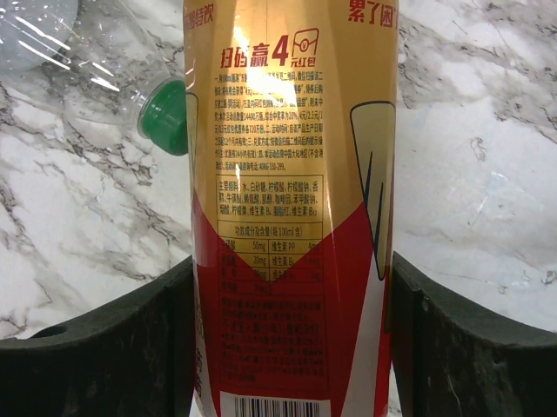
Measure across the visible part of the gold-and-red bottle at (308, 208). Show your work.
Actual size ≈ 5.7 cm
Opposite edges: (191, 208), (392, 208)
Apparent size = 392 - 191 = 201 px
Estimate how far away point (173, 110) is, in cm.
16.0
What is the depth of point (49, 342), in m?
0.06
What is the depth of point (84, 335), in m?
0.07
